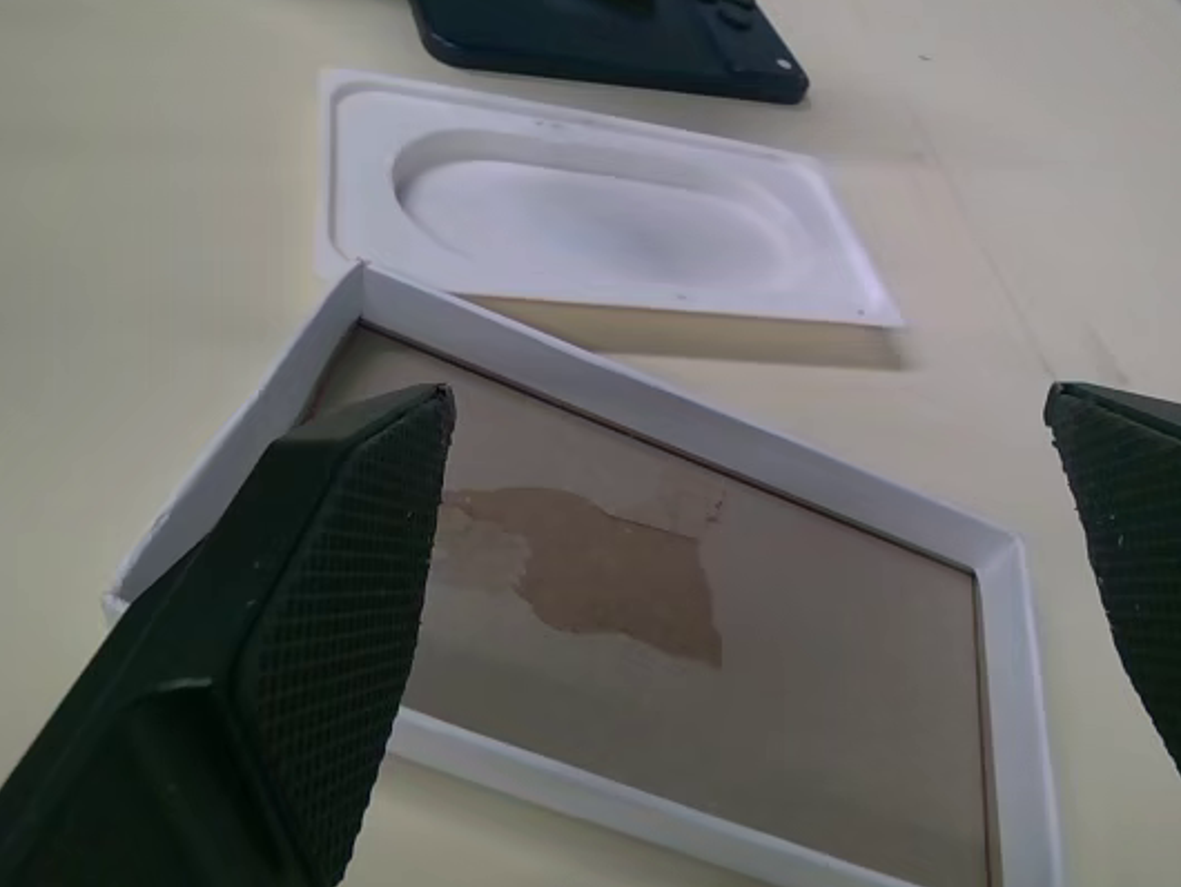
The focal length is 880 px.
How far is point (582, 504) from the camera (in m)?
0.207
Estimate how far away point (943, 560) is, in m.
0.236
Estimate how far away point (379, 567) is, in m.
0.078
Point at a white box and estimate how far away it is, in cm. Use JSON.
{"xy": [391, 304], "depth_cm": 21.6}
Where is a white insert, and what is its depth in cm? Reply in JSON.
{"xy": [475, 192], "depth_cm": 27.1}
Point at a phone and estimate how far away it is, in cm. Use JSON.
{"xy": [694, 52], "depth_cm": 35.7}
